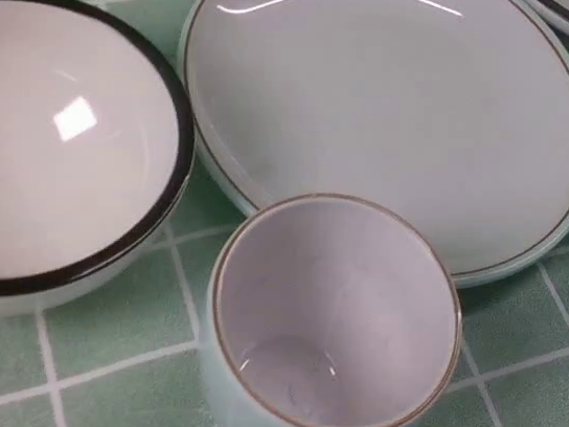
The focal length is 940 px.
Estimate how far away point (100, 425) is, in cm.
29.8
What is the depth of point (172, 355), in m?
0.32
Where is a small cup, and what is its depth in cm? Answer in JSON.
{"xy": [333, 308], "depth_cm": 32.1}
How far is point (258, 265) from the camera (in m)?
0.29
